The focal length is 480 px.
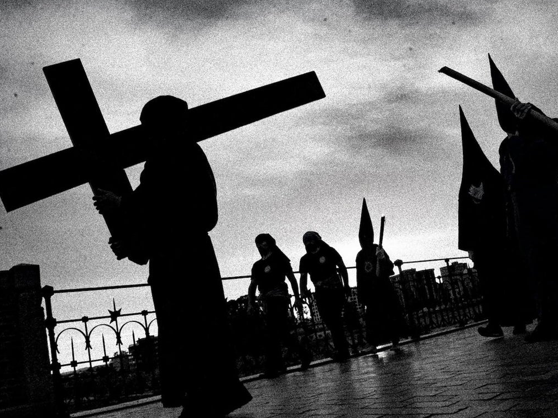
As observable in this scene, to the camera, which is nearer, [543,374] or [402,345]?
[543,374]

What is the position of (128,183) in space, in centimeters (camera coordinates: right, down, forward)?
(-100, -17, 322)

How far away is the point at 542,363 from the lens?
344 cm

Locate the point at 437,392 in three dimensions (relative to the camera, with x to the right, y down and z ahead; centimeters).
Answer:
(100, 116, 302)

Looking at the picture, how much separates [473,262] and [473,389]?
425cm

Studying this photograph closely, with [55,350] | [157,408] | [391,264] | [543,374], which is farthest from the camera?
[391,264]

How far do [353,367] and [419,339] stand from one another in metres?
3.70

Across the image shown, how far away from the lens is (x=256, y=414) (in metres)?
3.51

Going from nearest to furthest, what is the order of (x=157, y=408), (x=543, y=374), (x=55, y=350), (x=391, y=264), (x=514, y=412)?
1. (x=514, y=412)
2. (x=543, y=374)
3. (x=157, y=408)
4. (x=55, y=350)
5. (x=391, y=264)

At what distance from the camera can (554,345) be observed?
4353 mm

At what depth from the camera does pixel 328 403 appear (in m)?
3.38

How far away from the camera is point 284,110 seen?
368 centimetres

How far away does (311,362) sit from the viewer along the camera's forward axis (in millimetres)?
9415

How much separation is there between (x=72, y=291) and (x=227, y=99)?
17.5ft

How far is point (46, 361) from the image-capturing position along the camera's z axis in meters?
6.69

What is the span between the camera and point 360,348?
443 inches

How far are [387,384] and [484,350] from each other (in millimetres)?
1727

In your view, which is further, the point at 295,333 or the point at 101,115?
the point at 295,333

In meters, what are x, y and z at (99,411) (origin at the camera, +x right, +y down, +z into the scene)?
(-2.49, 2.80, 6.70)

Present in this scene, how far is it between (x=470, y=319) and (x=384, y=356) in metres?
7.25

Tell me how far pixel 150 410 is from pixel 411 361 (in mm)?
3045

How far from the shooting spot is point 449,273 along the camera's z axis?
1324 centimetres
